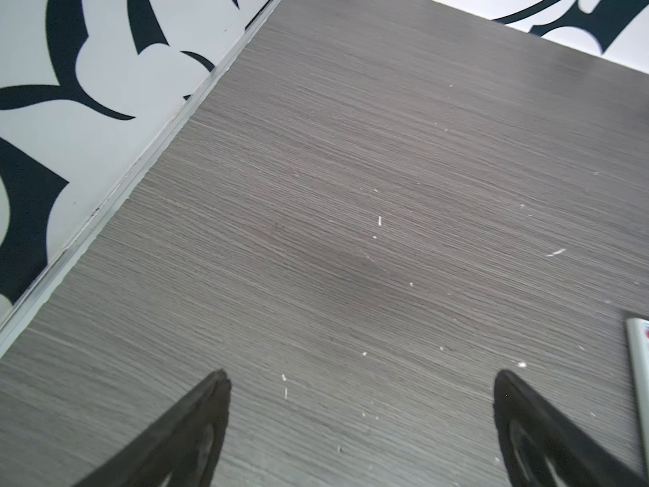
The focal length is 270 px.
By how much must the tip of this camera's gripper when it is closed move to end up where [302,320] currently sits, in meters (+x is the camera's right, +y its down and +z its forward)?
(-0.029, 0.016, 0.155)

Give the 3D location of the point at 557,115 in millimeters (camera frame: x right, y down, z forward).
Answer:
(309, -158, 318)

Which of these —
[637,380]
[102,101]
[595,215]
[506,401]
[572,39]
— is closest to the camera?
[506,401]

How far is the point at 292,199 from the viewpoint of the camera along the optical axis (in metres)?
0.293

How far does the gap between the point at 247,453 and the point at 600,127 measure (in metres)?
0.518

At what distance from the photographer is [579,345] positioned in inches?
8.97

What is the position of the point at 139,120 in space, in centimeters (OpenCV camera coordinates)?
(-22.1, -14.1, 35.8)

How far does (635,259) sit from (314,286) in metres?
0.339

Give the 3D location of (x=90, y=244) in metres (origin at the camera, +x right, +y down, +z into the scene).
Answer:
(-0.215, 0.000, 0.285)

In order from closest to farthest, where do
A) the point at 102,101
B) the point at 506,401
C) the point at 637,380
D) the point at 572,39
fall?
the point at 506,401
the point at 637,380
the point at 102,101
the point at 572,39

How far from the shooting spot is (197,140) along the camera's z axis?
0.322 metres

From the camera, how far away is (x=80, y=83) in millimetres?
293

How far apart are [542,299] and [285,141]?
0.313 metres

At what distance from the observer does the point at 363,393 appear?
228 mm

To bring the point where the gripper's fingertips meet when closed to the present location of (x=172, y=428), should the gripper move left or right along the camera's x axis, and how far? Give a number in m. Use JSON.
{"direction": "left", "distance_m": 0.045}

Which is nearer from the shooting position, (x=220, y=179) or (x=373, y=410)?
(x=373, y=410)

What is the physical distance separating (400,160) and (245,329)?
0.229 meters

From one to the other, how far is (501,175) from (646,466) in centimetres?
27.1

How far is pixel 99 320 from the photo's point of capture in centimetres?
26.1

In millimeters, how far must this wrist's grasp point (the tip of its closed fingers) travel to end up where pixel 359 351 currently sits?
150

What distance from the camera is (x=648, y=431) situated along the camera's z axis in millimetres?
200

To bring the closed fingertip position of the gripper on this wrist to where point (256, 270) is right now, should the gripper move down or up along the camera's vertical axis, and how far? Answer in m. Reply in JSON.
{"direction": "up", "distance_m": 0.025}

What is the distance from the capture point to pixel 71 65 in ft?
0.925

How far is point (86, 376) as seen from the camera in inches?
9.72

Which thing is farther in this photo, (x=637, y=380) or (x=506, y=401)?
(x=637, y=380)

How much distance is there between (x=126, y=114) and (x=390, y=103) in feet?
1.026

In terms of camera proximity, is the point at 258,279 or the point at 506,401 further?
the point at 258,279
